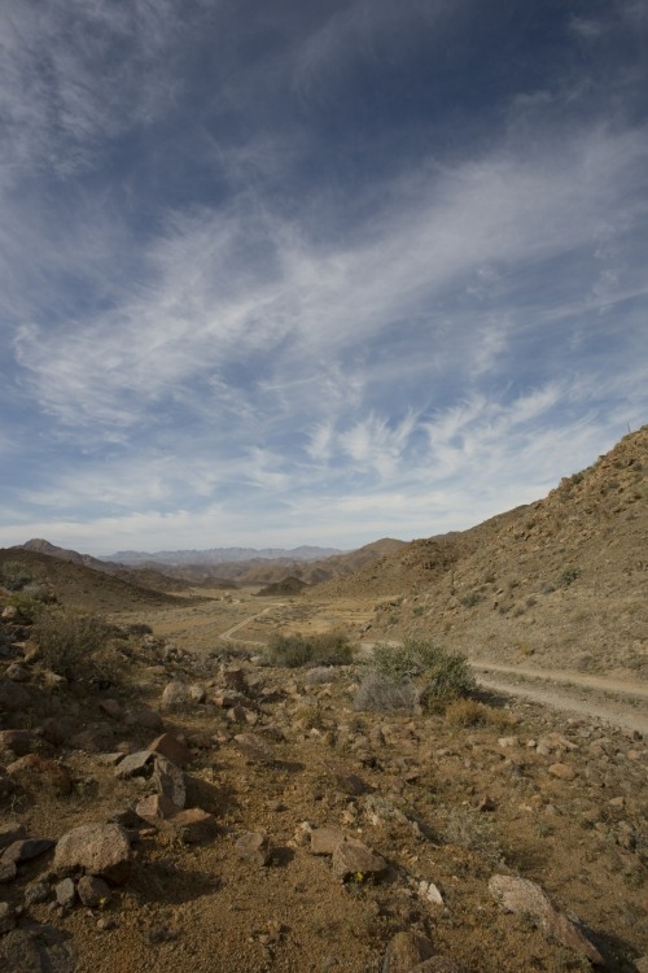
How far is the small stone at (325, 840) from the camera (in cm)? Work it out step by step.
Endpoints: (310, 839), (344, 839)
True size ~ 35.8 cm
Size in the image = 344 - 310 = 34 px
Focal length ~ 530 px
Depth = focal length * true size / size in the image = 530 * 35.8 / 34 = 558.1 cm
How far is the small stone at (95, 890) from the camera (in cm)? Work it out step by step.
Endpoints: (76, 892), (111, 892)
True size ~ 26.9 cm
Size in the image = 111 - 76 = 35 px
Depth = focal length * true size / size in the image = 530 * 26.9 / 35 = 407.3 cm
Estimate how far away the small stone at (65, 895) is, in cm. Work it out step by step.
Endpoints: (66, 878), (66, 909)
True size ~ 23.9 cm
Size in the image = 909 - 878 = 31 px
Depth = focal length * true size / size in the image = 530 * 23.9 / 31 = 408.6 cm
